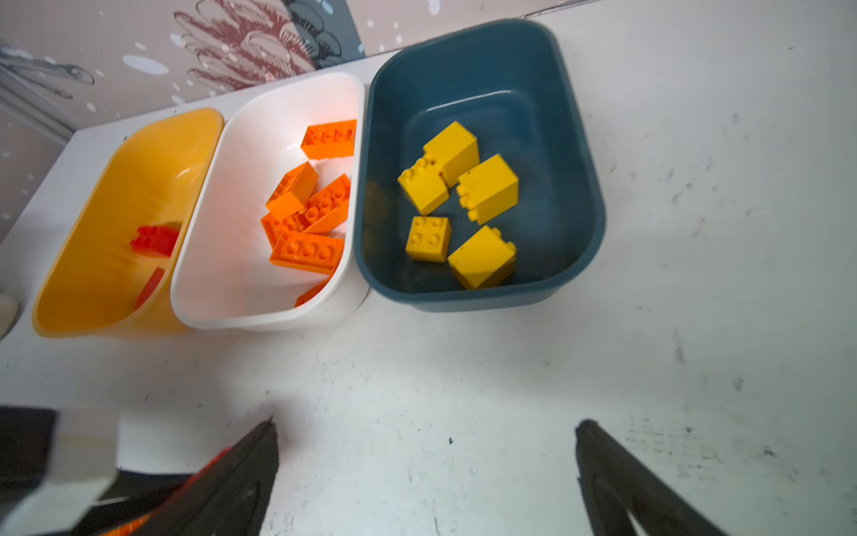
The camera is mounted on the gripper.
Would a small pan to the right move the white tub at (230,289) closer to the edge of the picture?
Yes.
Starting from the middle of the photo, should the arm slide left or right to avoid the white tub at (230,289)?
Right.
